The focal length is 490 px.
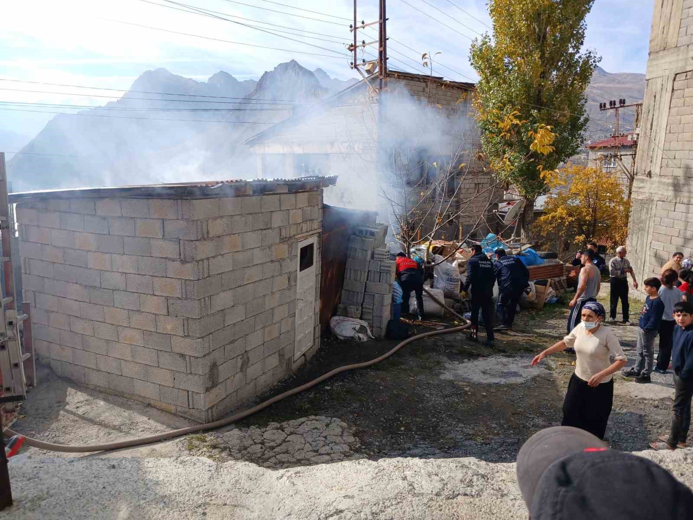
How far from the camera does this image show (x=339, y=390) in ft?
22.2

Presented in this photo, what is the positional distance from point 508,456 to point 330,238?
15.4ft

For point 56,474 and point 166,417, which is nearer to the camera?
point 56,474

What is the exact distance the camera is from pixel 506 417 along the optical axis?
6117 mm

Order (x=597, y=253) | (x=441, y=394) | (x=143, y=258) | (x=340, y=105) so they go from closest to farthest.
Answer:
(x=143, y=258) → (x=441, y=394) → (x=597, y=253) → (x=340, y=105)

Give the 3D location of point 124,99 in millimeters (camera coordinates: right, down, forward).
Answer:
(-16623, -12041, 36625)

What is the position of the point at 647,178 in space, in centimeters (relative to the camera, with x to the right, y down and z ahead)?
(763, -206, 1238)

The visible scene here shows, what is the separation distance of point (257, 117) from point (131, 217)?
144 ft

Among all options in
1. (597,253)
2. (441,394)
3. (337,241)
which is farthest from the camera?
(597,253)

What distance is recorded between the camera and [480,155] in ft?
61.9

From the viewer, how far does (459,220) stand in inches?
752

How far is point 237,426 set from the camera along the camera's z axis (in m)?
5.61

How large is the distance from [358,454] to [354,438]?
352 millimetres

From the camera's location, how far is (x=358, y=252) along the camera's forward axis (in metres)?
9.06

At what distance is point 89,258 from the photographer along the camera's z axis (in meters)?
5.78

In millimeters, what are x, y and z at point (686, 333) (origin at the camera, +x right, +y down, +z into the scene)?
(3305, 713, 4742)

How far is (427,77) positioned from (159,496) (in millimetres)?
16545

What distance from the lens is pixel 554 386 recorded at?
7.04 m

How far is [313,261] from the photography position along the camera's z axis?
25.7ft

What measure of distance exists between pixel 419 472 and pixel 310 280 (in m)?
4.54

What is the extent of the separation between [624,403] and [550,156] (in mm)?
12672

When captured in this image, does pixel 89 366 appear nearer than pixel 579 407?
No

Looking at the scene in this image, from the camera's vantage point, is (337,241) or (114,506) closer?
(114,506)
